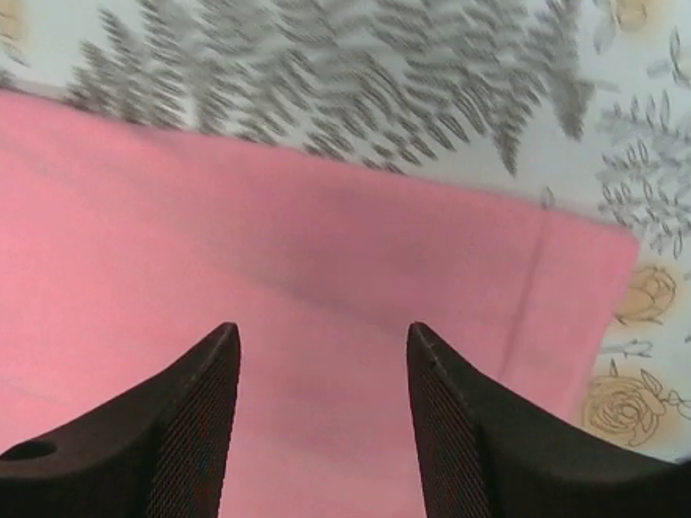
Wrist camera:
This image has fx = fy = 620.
Query: how far ahead of the gripper tips is the pink cloth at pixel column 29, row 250 along its axis
[cm]
Result: 6 cm
Query: Side offset from my fingertips to the pink cloth (cm)?
Result: 10 cm left
